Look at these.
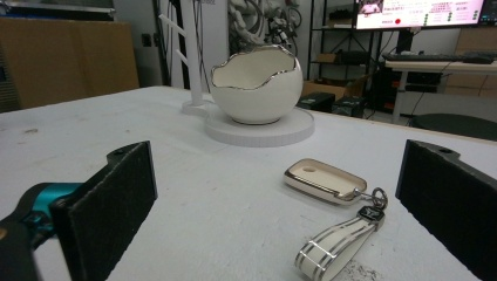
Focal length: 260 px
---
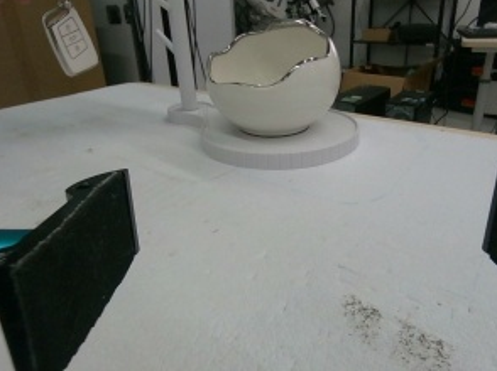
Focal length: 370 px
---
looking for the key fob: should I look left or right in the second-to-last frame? right
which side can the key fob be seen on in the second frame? left
